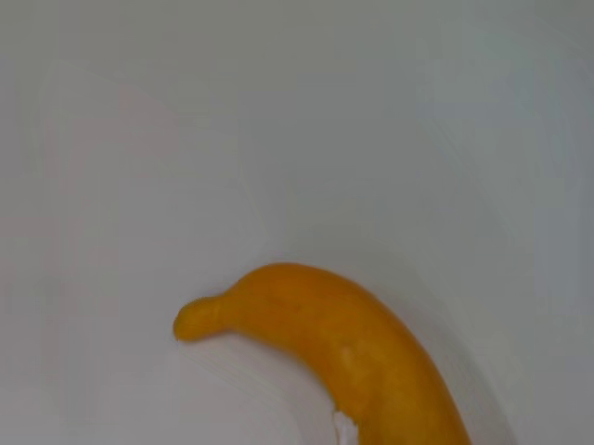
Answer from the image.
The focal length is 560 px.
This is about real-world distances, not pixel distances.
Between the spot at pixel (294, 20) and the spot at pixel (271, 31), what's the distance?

about 0.5 inches

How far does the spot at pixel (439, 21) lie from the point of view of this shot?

about 10.8 inches

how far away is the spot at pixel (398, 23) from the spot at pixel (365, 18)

about 0.7 inches

